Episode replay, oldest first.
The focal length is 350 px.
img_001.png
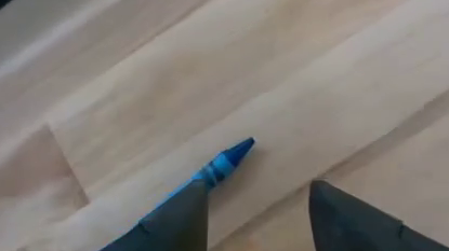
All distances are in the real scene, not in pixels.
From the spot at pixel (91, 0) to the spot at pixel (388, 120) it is 129 mm.
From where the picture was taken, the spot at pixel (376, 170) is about 125 mm away.
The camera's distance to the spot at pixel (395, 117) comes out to 126 mm.
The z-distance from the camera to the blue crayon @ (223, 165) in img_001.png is 128 mm.
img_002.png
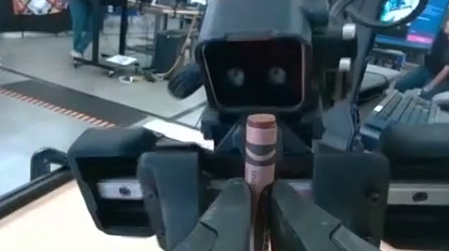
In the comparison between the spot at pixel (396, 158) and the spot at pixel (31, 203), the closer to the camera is the spot at pixel (396, 158).
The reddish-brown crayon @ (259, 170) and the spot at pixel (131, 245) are 376 mm apart.
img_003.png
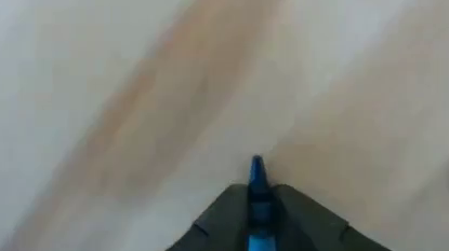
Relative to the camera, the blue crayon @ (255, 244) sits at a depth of 101 mm.
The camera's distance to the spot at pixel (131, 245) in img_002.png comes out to 427 mm.
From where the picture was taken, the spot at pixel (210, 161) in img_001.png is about 135 mm away.
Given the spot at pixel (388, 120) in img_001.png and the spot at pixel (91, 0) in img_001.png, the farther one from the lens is the spot at pixel (91, 0) in img_001.png.
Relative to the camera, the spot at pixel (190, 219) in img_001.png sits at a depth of 77 mm.
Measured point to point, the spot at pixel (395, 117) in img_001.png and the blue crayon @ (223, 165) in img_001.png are 65 mm apart.
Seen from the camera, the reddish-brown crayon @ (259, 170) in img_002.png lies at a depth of 100 mm.
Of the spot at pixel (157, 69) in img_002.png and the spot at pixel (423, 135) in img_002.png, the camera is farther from the spot at pixel (157, 69) in img_002.png.
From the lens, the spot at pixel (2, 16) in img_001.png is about 156 mm away.
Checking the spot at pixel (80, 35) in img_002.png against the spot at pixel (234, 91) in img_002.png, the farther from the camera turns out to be the spot at pixel (80, 35) in img_002.png.
